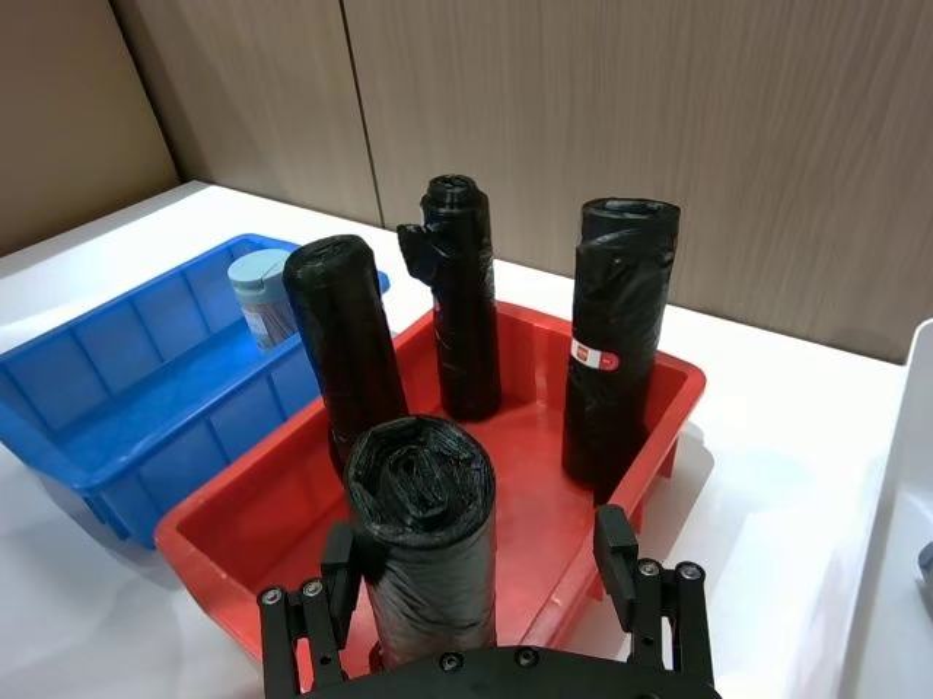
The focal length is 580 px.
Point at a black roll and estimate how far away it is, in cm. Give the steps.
Position in the image: (422, 510)
Opposite edges: (359, 550), (495, 521)
Apparent size = √((495 − 359)² + (550 − 521)²) = 139 px
Physical size ≈ 3.9 cm
Distance from the camera = focal length × physical size / apparent size = 580 × 3.9 / 139 = 16.3 cm
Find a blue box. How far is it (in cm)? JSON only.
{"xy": [104, 423], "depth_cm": 42.5}
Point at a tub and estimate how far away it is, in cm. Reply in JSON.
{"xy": [261, 290], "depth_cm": 41.9}
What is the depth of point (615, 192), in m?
0.471
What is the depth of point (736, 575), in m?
0.296
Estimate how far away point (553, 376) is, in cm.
38.1
